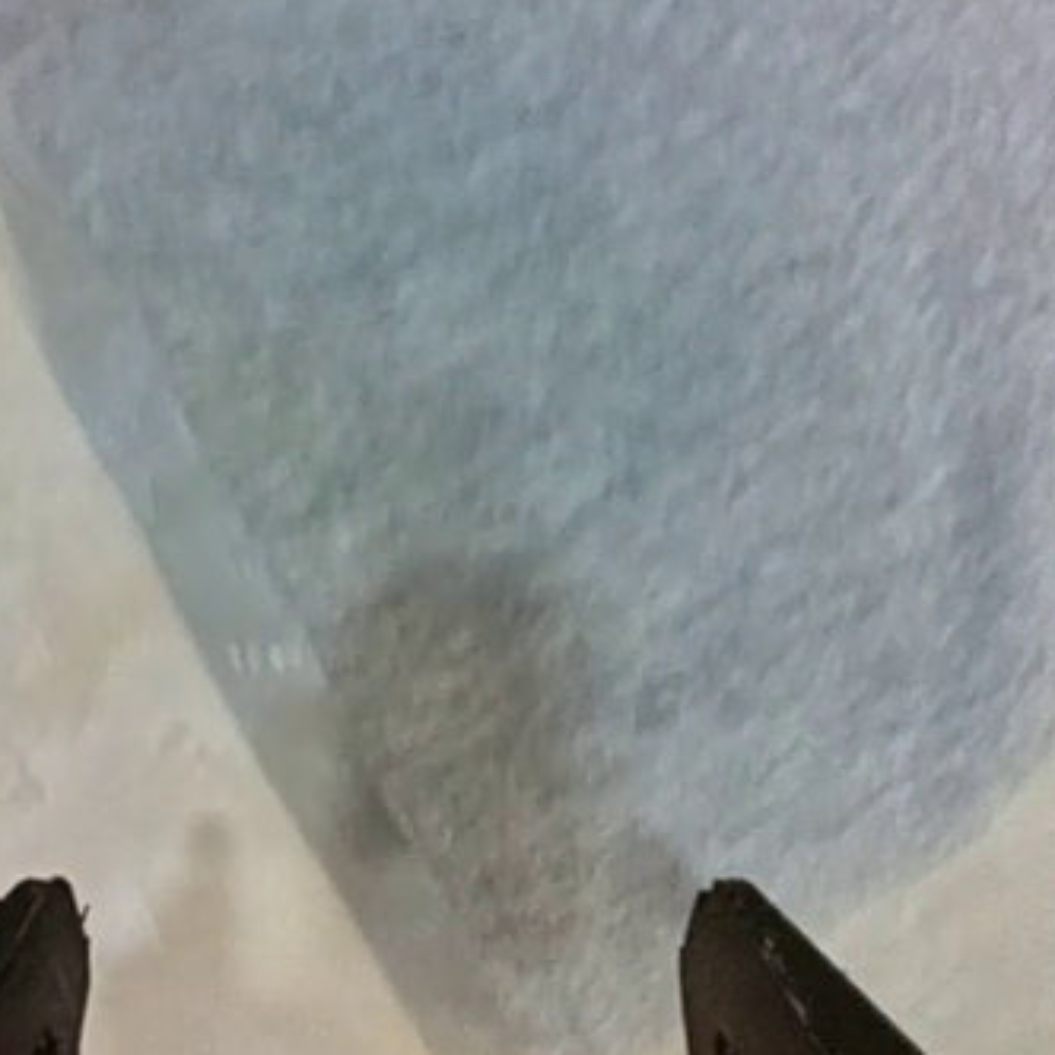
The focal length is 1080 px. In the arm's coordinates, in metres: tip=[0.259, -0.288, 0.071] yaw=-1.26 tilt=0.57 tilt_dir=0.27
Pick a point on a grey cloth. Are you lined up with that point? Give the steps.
Grey cloth: pixel (738, 274)
Going straight down, the gripper lands at: (372, 796)
Error right in the picture ≈ 0.056 m
Error up in the picture ≈ 0.079 m
Picture right, in the arm's axes = (cos(yaw), sin(yaw)) = (cos(-1.26), sin(-1.26)) = (0.306, -0.952)
Picture up, in the arm's axes = (-sin(yaw), cos(yaw)) = (0.952, 0.306)
Move = error right * picture right + error up * picture up = 0.056 * (0.306, -0.952) + 0.079 * (0.952, 0.306) = (0.092, -0.029) m
Target = tip + move = (0.259, -0.288) + (0.092, -0.029) = (0.351, -0.317) m
Distance to move = sqrt(0.092^2 + (-0.029)^2) = 0.096 m
Lined up (within 0.02 m)? 0.096 >= 0.02, so no
